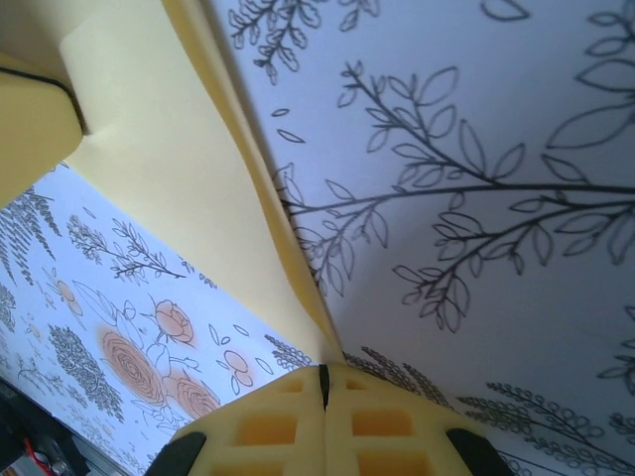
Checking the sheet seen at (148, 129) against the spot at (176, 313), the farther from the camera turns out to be the spot at (176, 313).
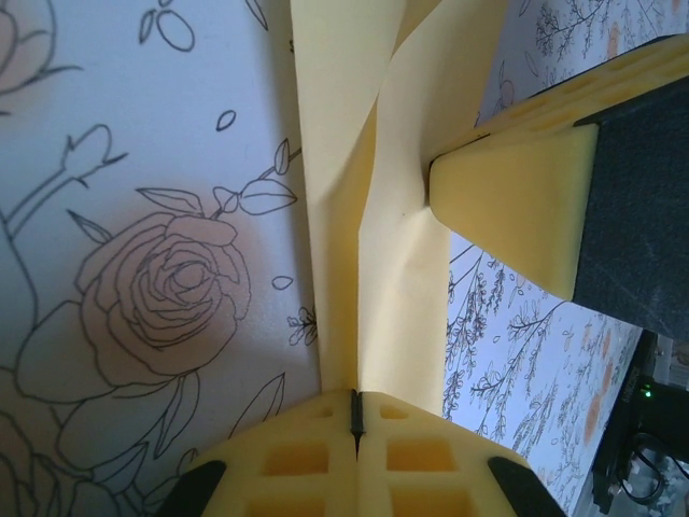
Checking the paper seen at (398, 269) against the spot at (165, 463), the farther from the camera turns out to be the paper seen at (398, 269).
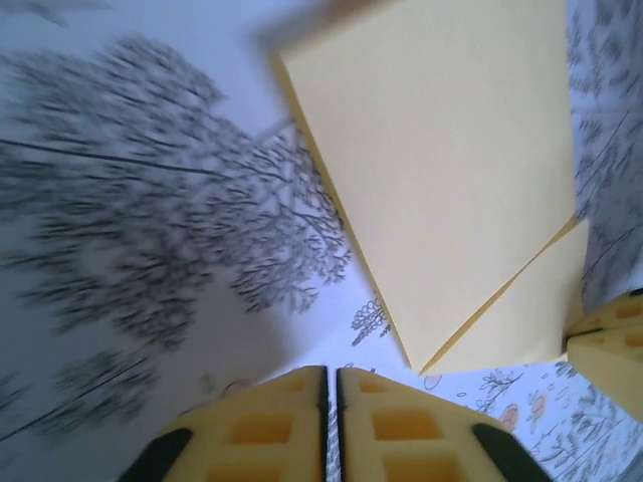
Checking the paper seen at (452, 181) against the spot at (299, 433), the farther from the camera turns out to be the paper seen at (452, 181).
